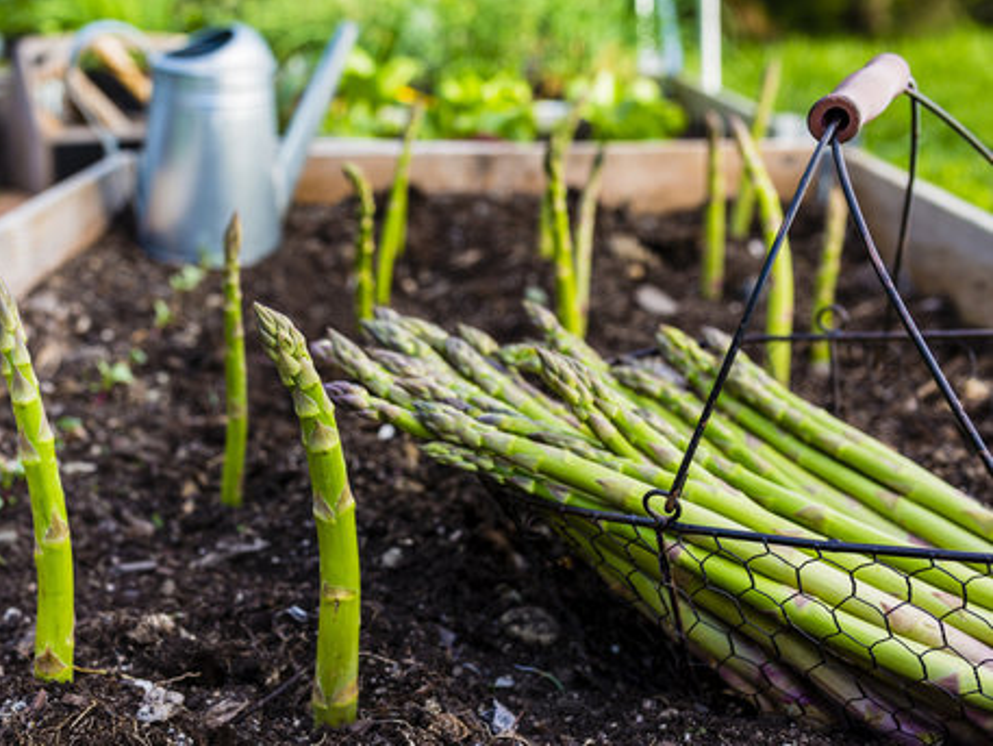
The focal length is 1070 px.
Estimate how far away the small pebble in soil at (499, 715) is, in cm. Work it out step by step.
Edge pixels: (487, 708), (514, 733)
Actual size ≈ 4.5 cm
Size in pixels = √((514 − 487)² + (733 − 708)²) = 37 px
Depth = focal length × actual size ÷ size in pixels = 1070 × 4.5 ÷ 37 = 130.1 cm
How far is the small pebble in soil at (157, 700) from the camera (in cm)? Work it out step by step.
Edge pixels: (138, 704), (184, 703)
Actual size ≈ 5.5 cm
Size in pixels = √((184 − 138)² + (704 − 703)²) = 46 px
Depth = focal length × actual size ÷ size in pixels = 1070 × 5.5 ÷ 46 = 127.9 cm
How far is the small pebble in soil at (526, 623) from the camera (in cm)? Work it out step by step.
Edge pixels: (499, 619), (560, 630)
Actual size ≈ 8.5 cm
Size in pixels = √((560 − 499)² + (630 − 619)²) = 62 px
Depth = focal length × actual size ÷ size in pixels = 1070 × 8.5 ÷ 62 = 146.7 cm
